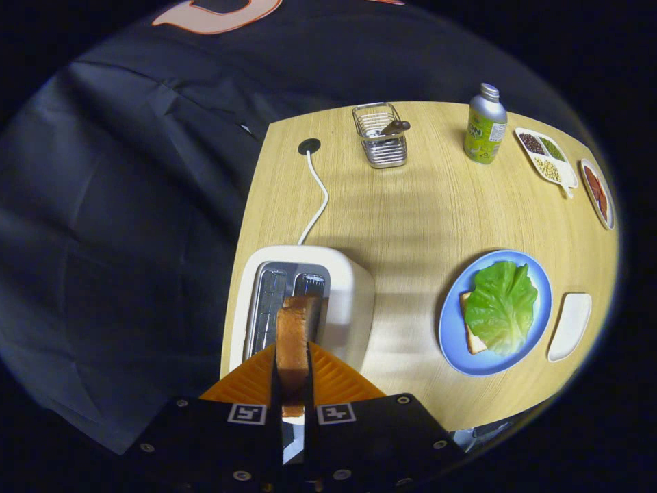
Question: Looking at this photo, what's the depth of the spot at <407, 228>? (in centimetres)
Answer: 35.0

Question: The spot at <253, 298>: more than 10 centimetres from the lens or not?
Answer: yep

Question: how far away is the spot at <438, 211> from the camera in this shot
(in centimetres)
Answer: 33.8

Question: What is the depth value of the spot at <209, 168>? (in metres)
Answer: 0.695

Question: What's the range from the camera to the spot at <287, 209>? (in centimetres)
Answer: 44.5

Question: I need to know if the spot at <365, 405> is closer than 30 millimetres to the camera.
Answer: nope

